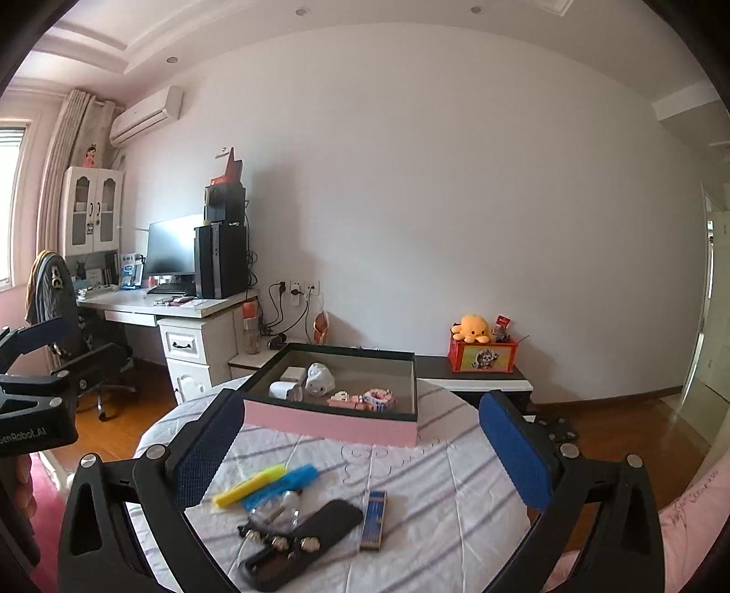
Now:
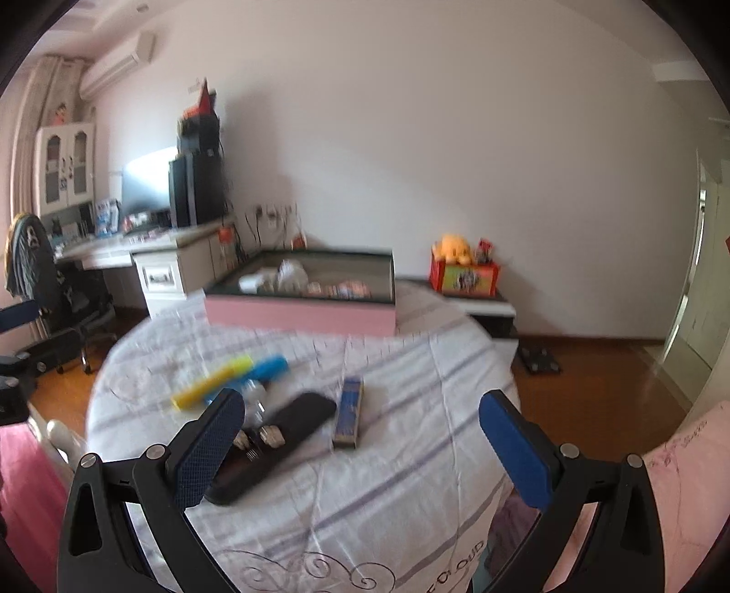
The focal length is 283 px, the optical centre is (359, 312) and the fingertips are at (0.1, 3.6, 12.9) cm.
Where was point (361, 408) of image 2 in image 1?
[384, 518]
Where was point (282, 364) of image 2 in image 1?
[313, 473]
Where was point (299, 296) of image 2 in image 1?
[327, 406]
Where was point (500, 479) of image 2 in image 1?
[499, 573]
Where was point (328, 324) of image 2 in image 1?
[355, 433]
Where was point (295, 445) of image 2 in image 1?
[327, 548]
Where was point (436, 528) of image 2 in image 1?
out of view
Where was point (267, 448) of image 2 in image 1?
[303, 552]
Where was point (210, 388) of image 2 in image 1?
[246, 492]
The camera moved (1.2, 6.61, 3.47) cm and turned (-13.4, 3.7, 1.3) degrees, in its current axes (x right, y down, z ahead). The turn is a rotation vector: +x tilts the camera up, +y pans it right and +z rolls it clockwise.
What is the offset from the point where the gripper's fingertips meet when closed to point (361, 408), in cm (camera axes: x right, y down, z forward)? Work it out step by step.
Same point in image 1: (384, 518)
Lens distortion: too large to triangulate
Estimated depth ~ 25.8 cm
Right of the camera ~ 0.1 cm
Down from the camera ~ 9.1 cm
From the fingertips = (right, down, depth) - fingertips = (0.1, 9.1, 25.8) - (0.1, 3.6, 12.9) = (0.0, 5.5, 12.9) cm
Between the fingers? no
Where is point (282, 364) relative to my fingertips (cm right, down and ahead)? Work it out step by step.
Same point in image 1: (313, 473)
Lens distortion: too large to triangulate
Estimated depth ~ 30.2 cm
Right of the camera ~ -8.6 cm
Down from the camera ~ 5.8 cm
From the fingertips = (right, down, depth) - fingertips = (-8.6, 5.8, 30.2) - (0.1, 3.6, 12.9) = (-8.7, 2.2, 17.3) cm
Between the fingers? no
